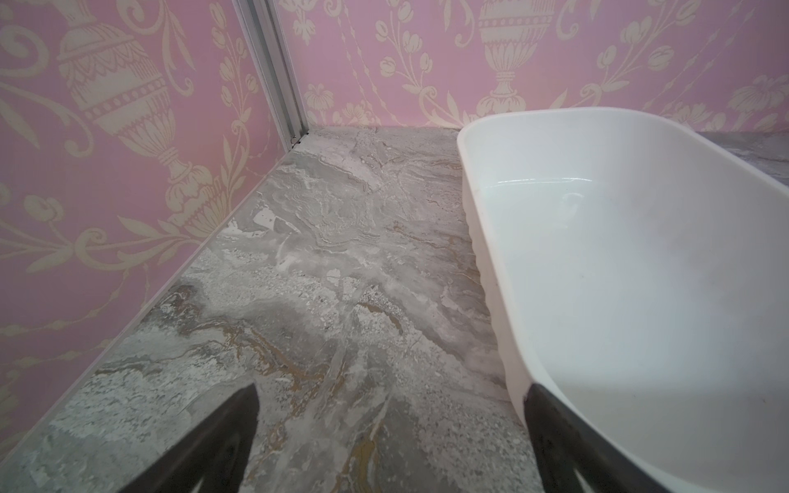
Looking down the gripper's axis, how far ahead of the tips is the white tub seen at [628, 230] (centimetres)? 14 centimetres forward.
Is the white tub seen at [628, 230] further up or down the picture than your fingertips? In the picture, the white tub seen at [628, 230] appears further up.
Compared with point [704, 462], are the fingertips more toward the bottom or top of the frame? The fingertips are closer to the top edge than point [704, 462].
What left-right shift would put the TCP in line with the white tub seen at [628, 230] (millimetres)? Close to 193 millimetres right.
